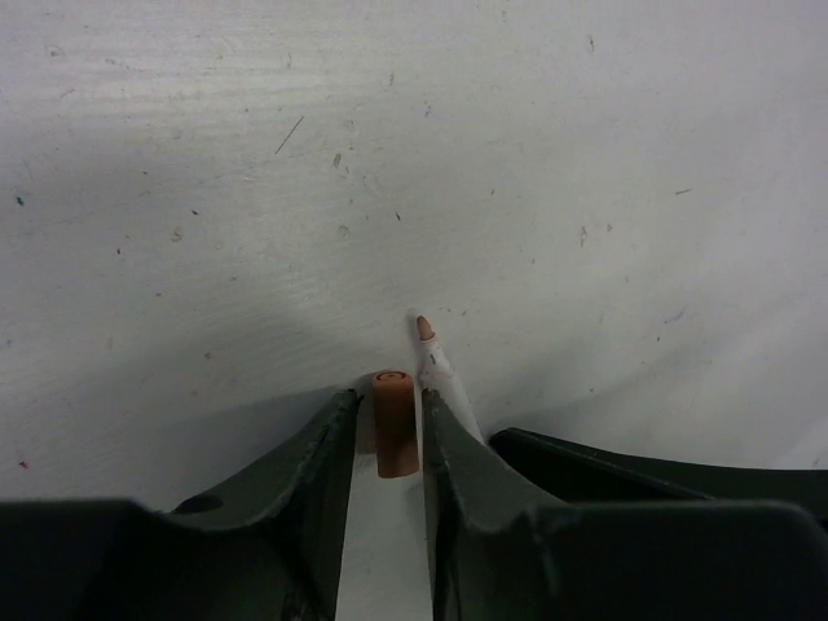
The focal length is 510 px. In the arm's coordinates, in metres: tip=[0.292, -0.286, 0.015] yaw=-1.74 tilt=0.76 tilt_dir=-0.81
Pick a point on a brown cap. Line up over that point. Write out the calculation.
Brown cap: at (395, 413)
Spot straight below the gripper: (394, 397)
Gap right in the image ≈ 0.000 m
Gap up in the image ≈ -0.005 m
Image right, in the arm's axes = (cos(yaw), sin(yaw)) = (cos(-1.74), sin(-1.74)) = (-0.168, -0.986)
Image up, in the arm's axes = (-sin(yaw), cos(yaw)) = (0.986, -0.168)
Move = gap right * image right + gap up * image up = 0.000 * (-0.168, -0.986) + (-0.005) * (0.986, -0.168) = (-0.005, 0.001) m
New position = tip + move = (0.292, -0.286) + (-0.005, 0.001) = (0.287, -0.285) m
Length of the move = sqrt((-0.005)^2 + 0.001^2) = 0.005 m
Already lined up (within 0.02 m)? 0.005 < 0.02, so yes
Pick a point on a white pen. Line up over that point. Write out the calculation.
White pen: at (437, 375)
Spot straight below the gripper: (394, 397)
Gap right in the image ≈ 0.019 m
Gap up in the image ≈ 0.000 m
Image right, in the arm's axes = (cos(yaw), sin(yaw)) = (cos(-1.74), sin(-1.74)) = (-0.168, -0.986)
Image up, in the arm's axes = (-sin(yaw), cos(yaw)) = (0.986, -0.168)
Move = gap right * image right + gap up * image up = 0.019 * (-0.168, -0.986) + 0.000 * (0.986, -0.168) = (-0.003, -0.019) m
New position = tip + move = (0.292, -0.286) + (-0.003, -0.019) = (0.289, -0.305) m
Length of the move = sqrt((-0.003)^2 + (-0.019)^2) = 0.019 m
Already lined up (within 0.02 m)? 0.019 < 0.02, so yes
